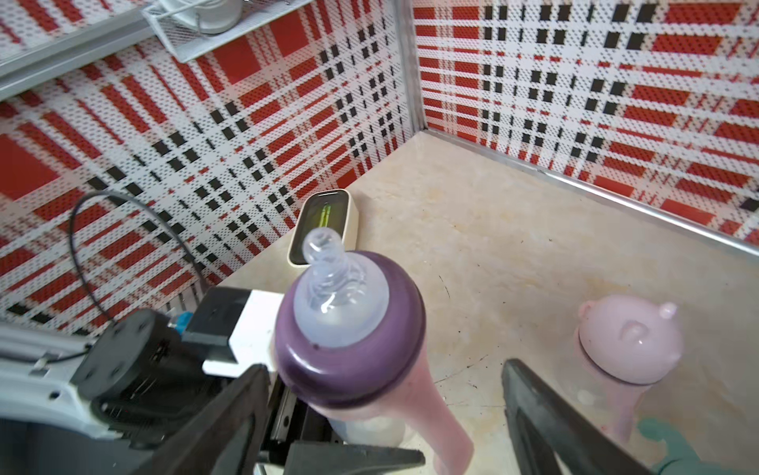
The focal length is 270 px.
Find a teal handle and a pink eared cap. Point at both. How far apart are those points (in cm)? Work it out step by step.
Teal handle: pixel (679, 447), depth: about 22.4 cm
Pink eared cap: pixel (628, 342), depth: about 22.4 cm
Offset across the image: about 9.3 cm
Depth offset = 22.4 - 22.4 = 0.0 cm
Straight-line distance = sqrt(offset across the image^2 + depth offset^2) = sqrt(9.3^2 + 0.0^2) = 9.3 cm
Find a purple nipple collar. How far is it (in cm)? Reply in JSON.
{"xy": [348, 329], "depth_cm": 9.3}
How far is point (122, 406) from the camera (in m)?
0.169
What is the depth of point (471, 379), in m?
0.389
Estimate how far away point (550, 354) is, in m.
0.385
